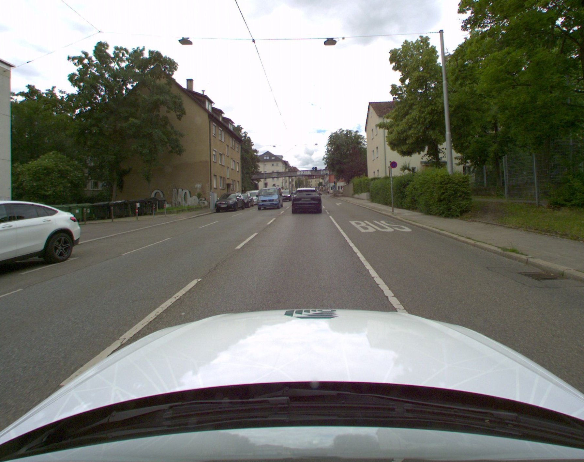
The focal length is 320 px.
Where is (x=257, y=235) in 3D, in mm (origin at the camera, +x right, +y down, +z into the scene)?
(-1161, 118, 11012)

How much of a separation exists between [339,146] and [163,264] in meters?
55.5

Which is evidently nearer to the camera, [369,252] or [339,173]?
[369,252]

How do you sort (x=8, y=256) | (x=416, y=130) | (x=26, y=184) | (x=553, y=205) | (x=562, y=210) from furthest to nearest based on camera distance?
(x=26, y=184)
(x=416, y=130)
(x=553, y=205)
(x=562, y=210)
(x=8, y=256)

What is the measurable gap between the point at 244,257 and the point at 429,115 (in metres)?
19.5

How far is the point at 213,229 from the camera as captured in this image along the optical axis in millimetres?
13772

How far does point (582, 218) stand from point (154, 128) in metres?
29.9

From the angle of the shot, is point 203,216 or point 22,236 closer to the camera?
point 22,236

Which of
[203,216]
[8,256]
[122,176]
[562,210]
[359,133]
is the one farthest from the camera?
[359,133]

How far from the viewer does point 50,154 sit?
32.7 metres

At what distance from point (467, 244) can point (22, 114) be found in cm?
4039

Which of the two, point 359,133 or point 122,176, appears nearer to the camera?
point 122,176

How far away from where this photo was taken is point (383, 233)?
1048 centimetres

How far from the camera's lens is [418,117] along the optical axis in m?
21.2

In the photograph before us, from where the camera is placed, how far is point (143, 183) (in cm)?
3336

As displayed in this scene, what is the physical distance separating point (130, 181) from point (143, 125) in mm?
7779

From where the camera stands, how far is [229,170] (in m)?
41.0

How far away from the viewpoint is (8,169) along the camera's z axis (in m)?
19.8

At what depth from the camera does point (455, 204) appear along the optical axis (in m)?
13.2

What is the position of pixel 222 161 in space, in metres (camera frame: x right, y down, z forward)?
(-8.36, -8.32, 37.88)

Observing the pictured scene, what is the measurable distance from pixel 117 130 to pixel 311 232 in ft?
100

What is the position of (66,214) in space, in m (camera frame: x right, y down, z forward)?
(-5.96, -0.47, 8.68)

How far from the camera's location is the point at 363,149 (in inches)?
2263
